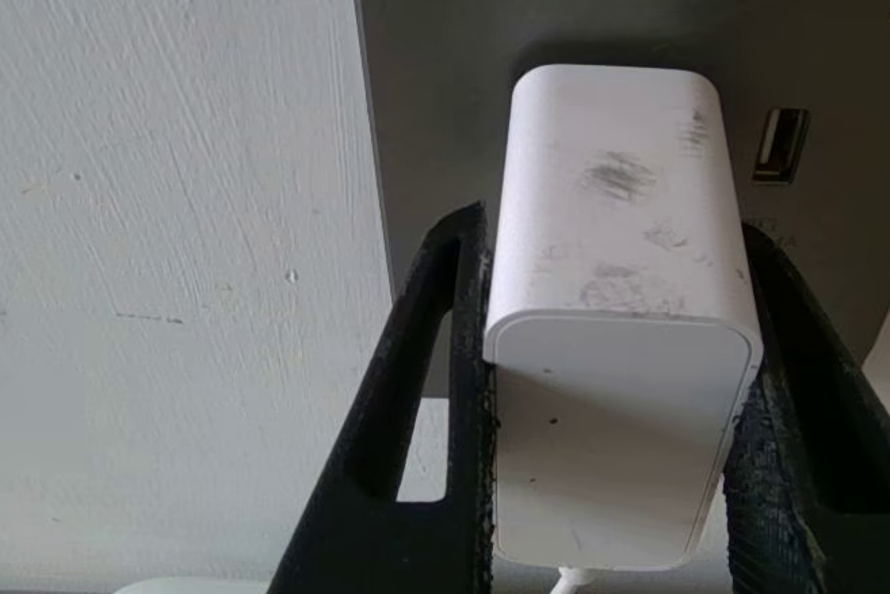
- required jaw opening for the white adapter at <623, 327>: 28 mm
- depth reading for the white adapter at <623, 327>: 94 mm
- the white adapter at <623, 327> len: 69 mm
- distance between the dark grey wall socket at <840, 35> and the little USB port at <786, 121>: 14 mm
